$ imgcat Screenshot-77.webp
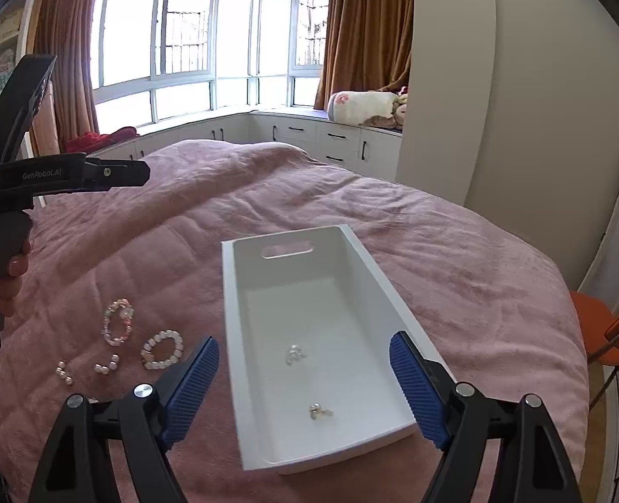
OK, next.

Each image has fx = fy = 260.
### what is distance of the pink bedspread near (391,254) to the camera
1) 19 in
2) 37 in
1

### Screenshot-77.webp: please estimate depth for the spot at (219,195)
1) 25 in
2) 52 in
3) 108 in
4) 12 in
1

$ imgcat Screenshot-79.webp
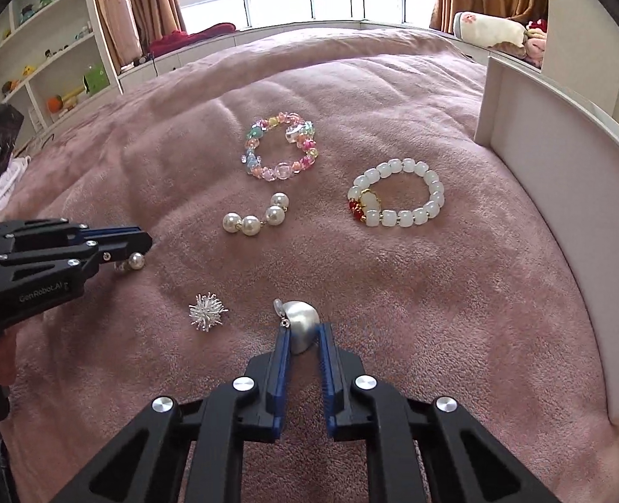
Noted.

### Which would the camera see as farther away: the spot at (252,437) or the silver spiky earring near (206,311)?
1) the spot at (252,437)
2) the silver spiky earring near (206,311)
2

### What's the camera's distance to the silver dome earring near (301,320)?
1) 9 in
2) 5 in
2

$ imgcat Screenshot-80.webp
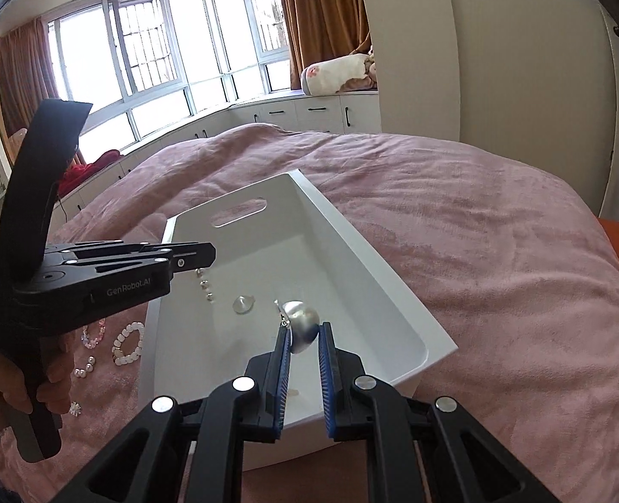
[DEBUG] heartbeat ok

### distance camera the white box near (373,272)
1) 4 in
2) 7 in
2

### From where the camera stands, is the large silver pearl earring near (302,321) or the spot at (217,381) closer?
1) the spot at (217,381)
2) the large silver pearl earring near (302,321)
2

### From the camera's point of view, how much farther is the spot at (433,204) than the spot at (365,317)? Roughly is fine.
6 in

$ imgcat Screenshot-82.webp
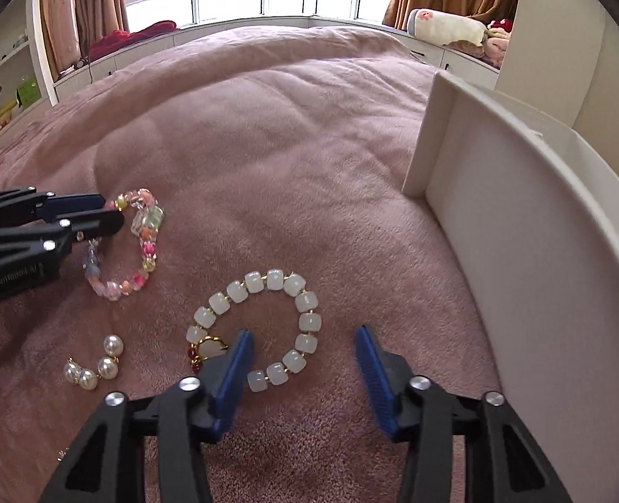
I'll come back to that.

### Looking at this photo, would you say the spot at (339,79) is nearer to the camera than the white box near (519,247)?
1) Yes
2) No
2

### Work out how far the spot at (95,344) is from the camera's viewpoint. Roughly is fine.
4 in

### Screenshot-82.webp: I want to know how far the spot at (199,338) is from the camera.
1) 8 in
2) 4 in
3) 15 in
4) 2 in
2

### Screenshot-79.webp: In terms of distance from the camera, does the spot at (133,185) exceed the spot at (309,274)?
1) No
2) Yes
2

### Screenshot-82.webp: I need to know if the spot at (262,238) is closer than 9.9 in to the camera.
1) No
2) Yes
2

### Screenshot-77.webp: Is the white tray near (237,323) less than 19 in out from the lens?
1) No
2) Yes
2

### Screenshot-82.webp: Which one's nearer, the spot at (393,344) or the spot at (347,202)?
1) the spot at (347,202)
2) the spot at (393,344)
2

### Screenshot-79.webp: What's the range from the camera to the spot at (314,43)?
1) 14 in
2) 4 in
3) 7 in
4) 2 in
1

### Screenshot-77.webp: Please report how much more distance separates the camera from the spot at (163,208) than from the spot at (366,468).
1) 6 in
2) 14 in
2

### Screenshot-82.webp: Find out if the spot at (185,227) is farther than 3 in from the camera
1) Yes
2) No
1

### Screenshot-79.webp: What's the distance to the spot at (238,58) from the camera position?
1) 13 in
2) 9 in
1

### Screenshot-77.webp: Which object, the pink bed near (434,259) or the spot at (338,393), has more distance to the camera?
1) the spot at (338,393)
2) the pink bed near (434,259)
2

